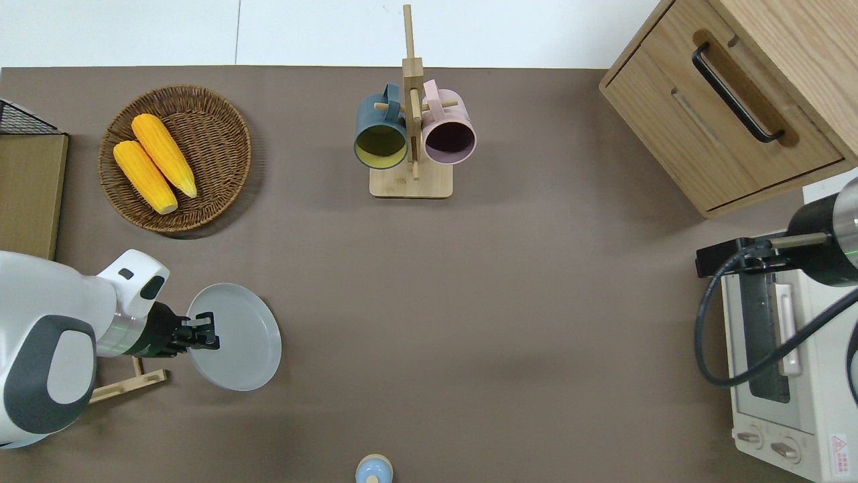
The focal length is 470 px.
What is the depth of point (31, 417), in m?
0.42
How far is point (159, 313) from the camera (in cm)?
60.2
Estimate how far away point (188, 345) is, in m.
0.67
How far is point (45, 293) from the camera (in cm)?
45.4
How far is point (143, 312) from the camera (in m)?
0.56
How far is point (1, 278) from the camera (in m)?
0.42
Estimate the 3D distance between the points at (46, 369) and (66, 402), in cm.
3.9
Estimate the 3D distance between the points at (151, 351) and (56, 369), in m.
0.17
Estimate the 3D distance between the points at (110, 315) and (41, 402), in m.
0.12
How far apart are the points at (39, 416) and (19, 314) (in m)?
0.09
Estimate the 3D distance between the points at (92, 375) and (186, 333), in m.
0.18
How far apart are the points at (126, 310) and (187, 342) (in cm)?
13.9
